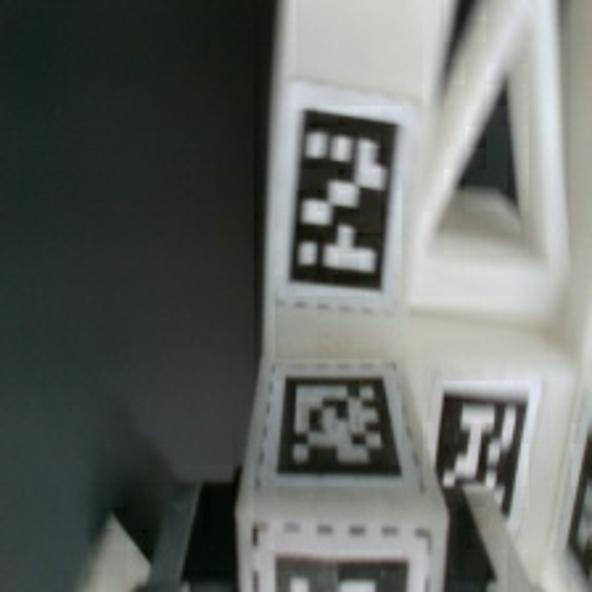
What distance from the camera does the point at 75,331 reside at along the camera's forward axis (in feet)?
0.65

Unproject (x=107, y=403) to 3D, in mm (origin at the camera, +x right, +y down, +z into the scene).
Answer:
(-94, 31, 205)

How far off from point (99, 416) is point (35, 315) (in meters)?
0.04

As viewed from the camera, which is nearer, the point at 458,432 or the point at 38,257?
the point at 458,432

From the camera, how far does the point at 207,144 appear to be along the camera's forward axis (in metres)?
0.18

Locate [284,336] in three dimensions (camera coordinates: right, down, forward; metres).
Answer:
(-0.004, 0.007, 0.114)

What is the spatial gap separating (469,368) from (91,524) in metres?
0.20

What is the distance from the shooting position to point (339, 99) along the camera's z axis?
10.5 cm

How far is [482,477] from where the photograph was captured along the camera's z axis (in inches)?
4.96

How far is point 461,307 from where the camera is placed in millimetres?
123

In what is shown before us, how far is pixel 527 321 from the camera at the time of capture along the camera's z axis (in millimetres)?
126

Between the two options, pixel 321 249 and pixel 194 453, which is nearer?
pixel 321 249

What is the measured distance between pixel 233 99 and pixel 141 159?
1.69 inches

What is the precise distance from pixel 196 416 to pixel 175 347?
0.075ft

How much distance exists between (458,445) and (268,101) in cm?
10.7

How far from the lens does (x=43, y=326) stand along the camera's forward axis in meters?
0.20

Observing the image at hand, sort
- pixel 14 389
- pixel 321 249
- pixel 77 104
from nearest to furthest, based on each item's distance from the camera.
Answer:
pixel 321 249 → pixel 77 104 → pixel 14 389

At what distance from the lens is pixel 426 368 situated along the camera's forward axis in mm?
119

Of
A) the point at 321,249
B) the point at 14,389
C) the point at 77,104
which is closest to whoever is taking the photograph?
the point at 321,249

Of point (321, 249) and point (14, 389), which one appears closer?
point (321, 249)

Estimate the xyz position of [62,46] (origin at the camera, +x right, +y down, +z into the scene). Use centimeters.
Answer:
(-9.7, -5.6, 17.0)

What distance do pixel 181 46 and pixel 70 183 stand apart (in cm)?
6.0

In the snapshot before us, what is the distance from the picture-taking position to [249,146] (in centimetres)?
18.1
